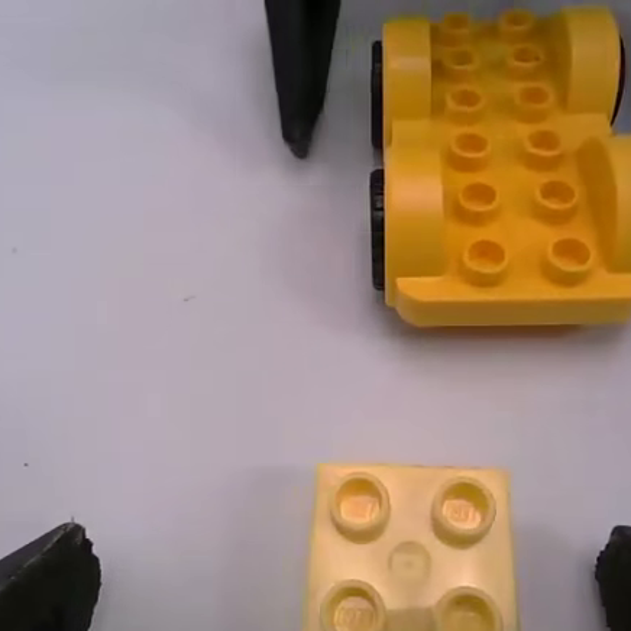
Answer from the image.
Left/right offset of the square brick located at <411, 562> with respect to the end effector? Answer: Close to 10 millimeters right.
